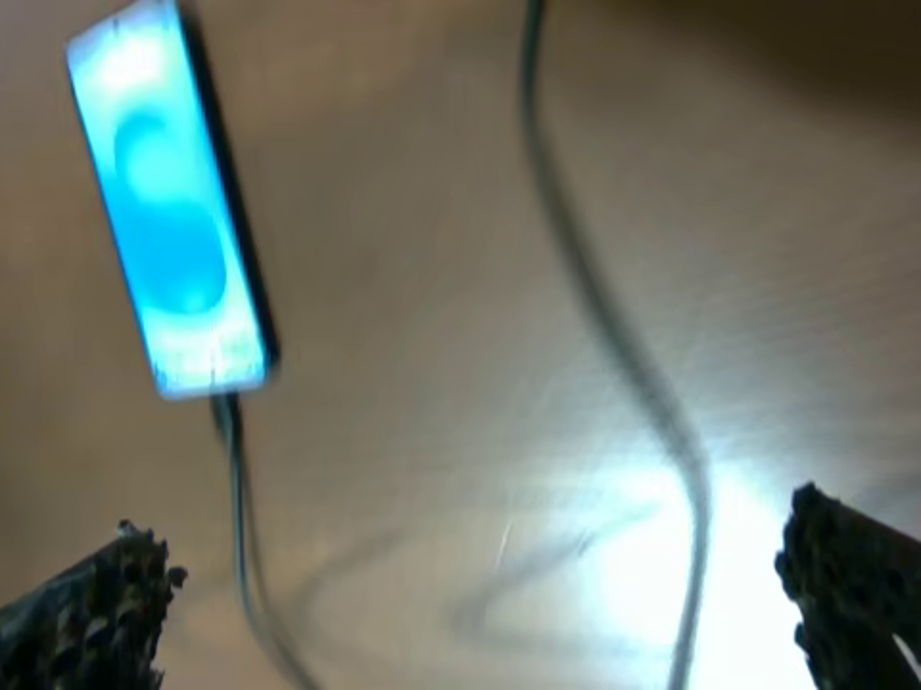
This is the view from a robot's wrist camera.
**Question:** camera image wise should i go up or down to be aiming at the phone at 137,64
**Answer:** Per the wrist feed, pointing the jaws at the phone at 137,64 needs a move up.

**Question:** fingertips to the phone at 137,64, forward component along the tool axis only in cm?
**Answer:** The approach-axis offset between the TCP and the phone at 137,64 is 22.0 cm.

**Question:** How far apart sideways are the gripper tips and the phone at 137,64, and in what direction in cm?
**Answer:** Centering the tool tip on the phone at 137,64 calls for a sideways translation of 13.6 cm to the left.

